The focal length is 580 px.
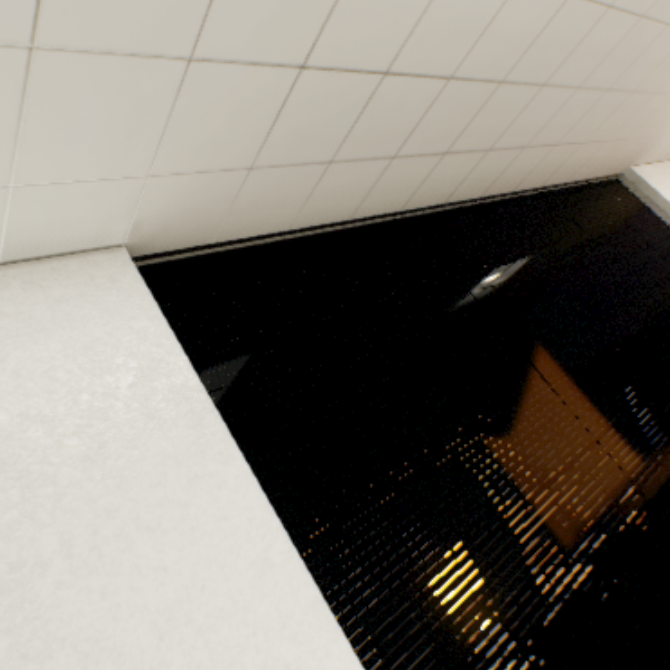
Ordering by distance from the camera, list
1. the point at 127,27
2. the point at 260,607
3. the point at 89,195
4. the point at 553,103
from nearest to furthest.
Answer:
the point at 127,27
the point at 260,607
the point at 89,195
the point at 553,103

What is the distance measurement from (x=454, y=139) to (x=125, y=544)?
2745mm

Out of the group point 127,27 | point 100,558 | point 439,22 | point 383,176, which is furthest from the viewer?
point 383,176

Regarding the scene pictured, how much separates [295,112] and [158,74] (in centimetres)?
70

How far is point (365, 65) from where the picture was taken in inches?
90.2

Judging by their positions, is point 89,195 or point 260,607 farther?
point 89,195

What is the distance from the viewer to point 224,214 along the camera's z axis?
258 cm

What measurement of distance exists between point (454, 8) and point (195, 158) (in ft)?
4.07

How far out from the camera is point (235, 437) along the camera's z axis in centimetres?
231

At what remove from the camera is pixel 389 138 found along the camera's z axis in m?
2.90

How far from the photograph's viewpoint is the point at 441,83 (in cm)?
276

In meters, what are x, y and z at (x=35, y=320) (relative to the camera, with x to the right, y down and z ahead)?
(-1.06, -0.06, 1.94)

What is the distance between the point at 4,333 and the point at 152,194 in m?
0.75

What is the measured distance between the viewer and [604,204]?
5.90 m

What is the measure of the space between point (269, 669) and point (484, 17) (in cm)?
262

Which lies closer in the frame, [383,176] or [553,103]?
[383,176]

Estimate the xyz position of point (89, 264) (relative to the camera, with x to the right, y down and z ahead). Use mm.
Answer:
(-984, -286, 2188)

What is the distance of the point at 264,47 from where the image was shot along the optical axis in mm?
1875

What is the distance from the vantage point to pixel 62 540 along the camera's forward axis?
1621 millimetres

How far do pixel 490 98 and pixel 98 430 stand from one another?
2669mm

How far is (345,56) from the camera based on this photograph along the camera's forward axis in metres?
2.17

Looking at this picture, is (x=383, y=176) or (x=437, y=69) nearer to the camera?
(x=437, y=69)

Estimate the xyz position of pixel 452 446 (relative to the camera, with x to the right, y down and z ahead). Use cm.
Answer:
(53, 50, 287)
